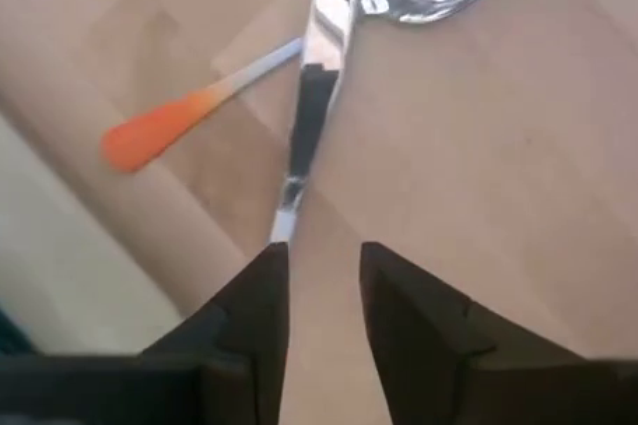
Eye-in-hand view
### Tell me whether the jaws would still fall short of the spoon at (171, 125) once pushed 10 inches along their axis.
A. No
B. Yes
A

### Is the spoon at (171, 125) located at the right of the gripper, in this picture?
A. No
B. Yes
A

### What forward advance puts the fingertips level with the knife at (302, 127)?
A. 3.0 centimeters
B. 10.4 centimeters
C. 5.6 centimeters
B

